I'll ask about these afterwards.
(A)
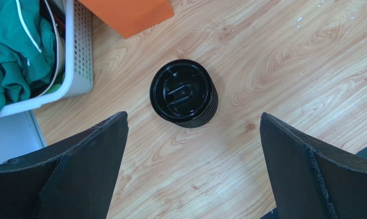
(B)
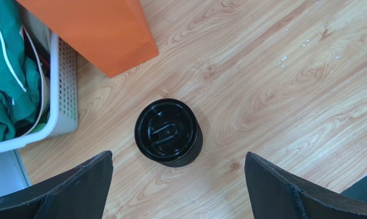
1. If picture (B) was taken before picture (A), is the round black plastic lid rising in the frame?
Yes
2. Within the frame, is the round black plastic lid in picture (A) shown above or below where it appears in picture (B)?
Above
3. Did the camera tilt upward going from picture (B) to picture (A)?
No
